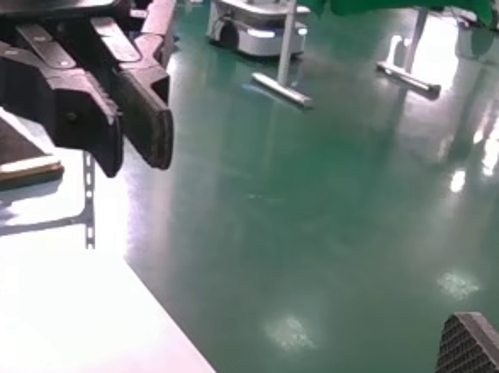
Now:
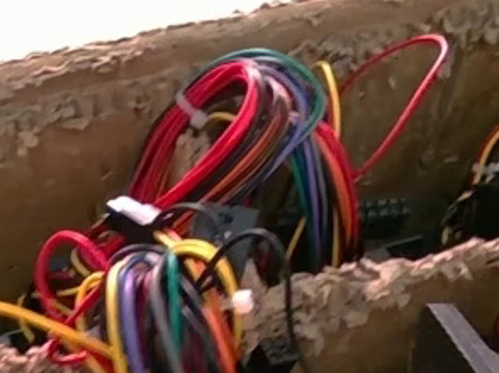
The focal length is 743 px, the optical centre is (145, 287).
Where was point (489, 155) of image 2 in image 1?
out of view
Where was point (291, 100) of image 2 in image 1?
out of view
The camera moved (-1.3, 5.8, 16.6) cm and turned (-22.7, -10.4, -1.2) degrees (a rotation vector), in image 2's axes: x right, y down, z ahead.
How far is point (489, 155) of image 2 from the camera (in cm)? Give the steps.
Same point in image 1: out of view, so can't triangulate
Depth ≈ 27.7 cm
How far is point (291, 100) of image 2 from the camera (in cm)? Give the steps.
Same point in image 1: out of view, so can't triangulate
Depth ≈ 23.6 cm
